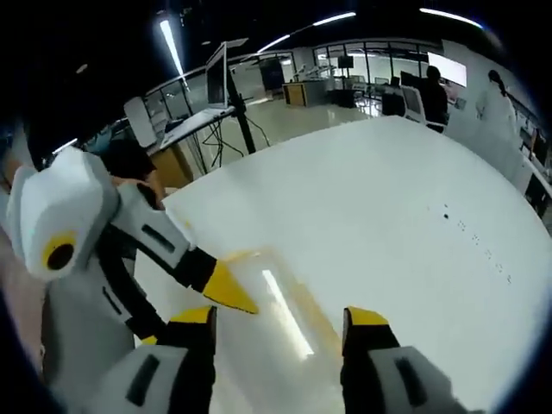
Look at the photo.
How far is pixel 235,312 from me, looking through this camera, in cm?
20.8 cm

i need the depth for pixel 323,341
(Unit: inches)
6.5 in

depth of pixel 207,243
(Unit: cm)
30.3 cm

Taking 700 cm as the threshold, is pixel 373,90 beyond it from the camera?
no

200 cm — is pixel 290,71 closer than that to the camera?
no

